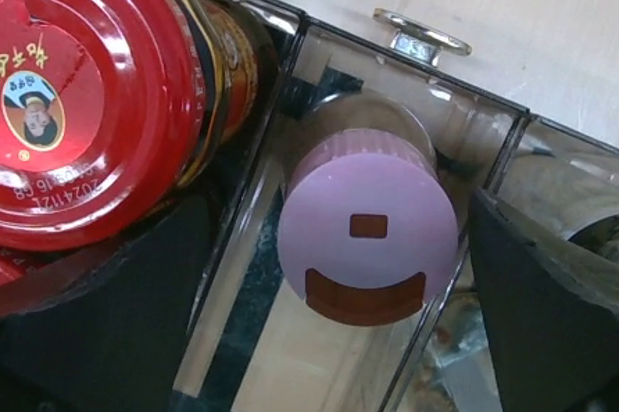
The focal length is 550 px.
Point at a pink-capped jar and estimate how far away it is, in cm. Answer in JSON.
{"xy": [367, 244], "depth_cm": 13.7}
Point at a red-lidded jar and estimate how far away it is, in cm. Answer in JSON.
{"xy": [40, 82], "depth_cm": 10.3}
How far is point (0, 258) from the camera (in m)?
0.112
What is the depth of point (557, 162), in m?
0.215
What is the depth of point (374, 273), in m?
0.138
